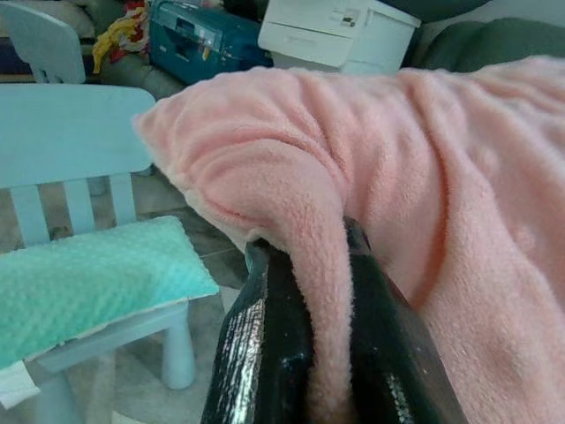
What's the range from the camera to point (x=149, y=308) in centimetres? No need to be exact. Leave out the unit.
70
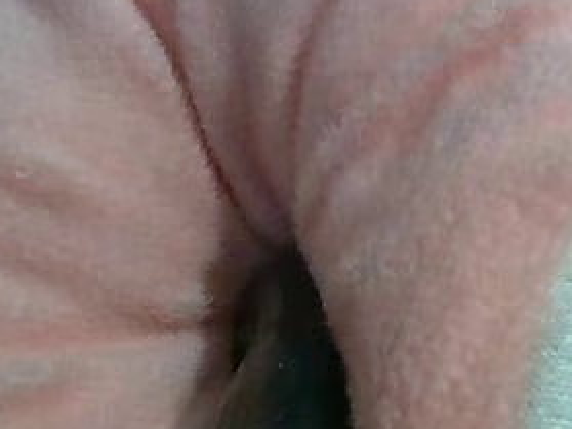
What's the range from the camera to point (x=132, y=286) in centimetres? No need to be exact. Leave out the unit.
10
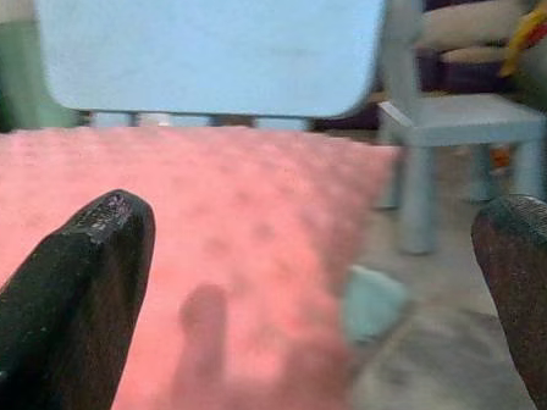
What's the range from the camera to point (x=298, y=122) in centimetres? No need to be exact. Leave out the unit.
42
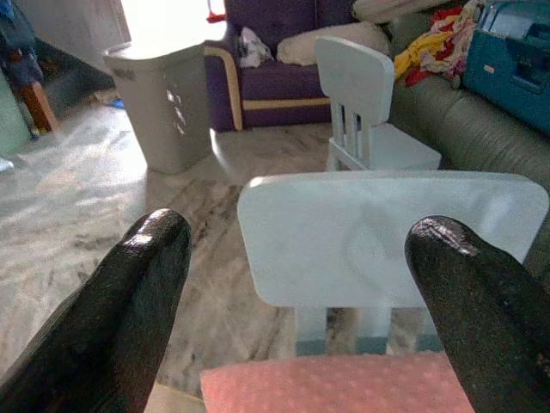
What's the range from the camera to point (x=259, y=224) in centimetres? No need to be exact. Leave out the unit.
43
